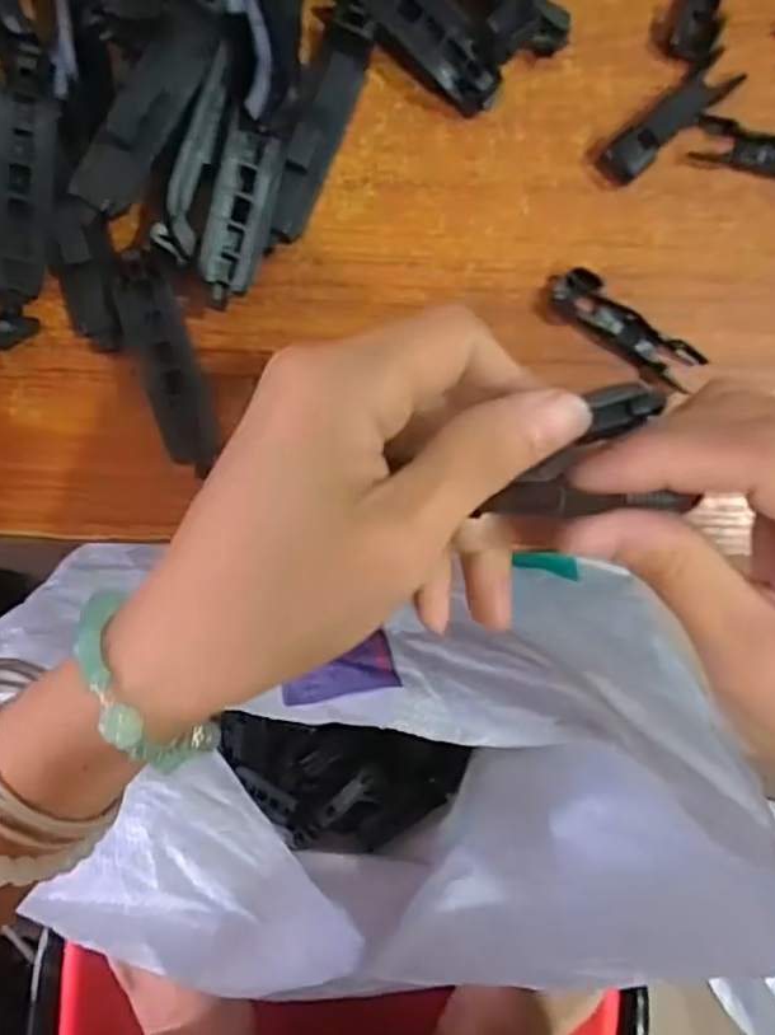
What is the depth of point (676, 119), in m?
0.248
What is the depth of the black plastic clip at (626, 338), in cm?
25.5
